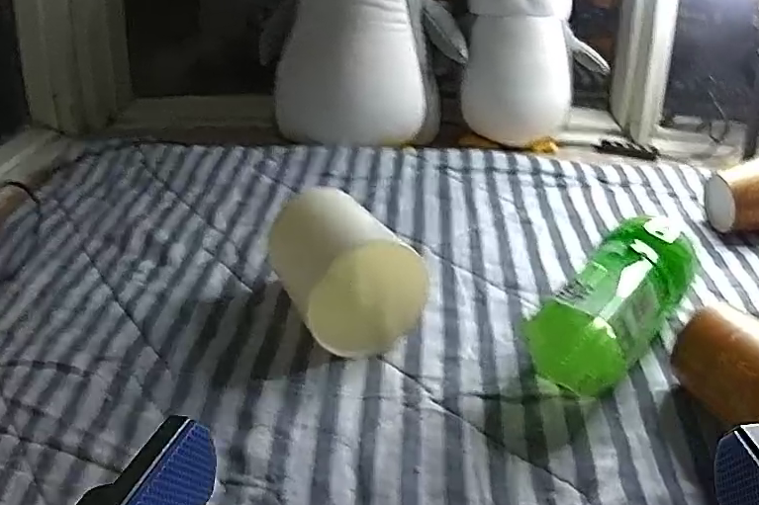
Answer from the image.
Operator: Splitting the picture with one vertical line so the green bottle @ x=609, y=311 and the gold cup @ x=740, y=365 land on different sides, which side gets the green bottle @ x=609, y=311: right or left?
A: left
B: right
Robot: A
Operator: Should the operator aim the camera further left or right to push the gold cup @ x=740, y=365 out of the frame sooner?
A: left
B: right
Robot: A
Operator: In pixel coordinates, is x of the white cup @ x=355, y=285 minus x of the green bottle @ x=609, y=311 positive or negative?
A: positive
B: negative
Robot: B
Operator: If the items were numbered upward starting from the bottom of the picture, which of the gold cup @ x=740, y=365 or the white cup @ x=355, y=285 gets the larger number?
A: the white cup
B: the gold cup
Robot: A
